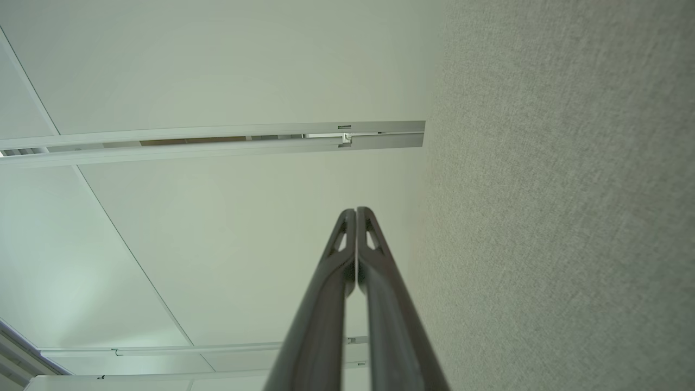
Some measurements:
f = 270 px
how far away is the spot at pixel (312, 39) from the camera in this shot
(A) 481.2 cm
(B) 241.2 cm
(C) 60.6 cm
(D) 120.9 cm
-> C
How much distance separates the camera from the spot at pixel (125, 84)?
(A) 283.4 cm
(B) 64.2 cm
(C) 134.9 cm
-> B
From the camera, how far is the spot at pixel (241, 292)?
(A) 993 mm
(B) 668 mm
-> A
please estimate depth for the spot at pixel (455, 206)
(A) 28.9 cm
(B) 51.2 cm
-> A
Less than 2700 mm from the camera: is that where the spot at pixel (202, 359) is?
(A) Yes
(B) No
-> A
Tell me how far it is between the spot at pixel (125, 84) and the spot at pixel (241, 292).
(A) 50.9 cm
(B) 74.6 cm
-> B
